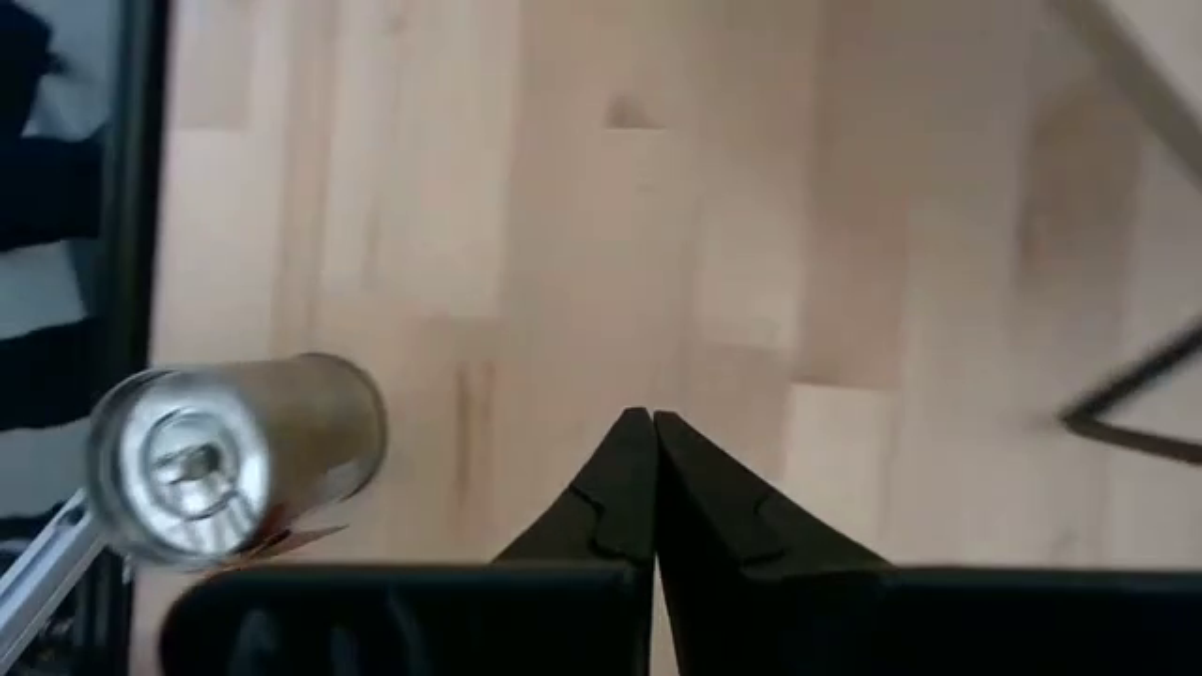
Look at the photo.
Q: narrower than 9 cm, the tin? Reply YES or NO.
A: YES.
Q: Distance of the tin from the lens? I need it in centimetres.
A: 22.1 cm.
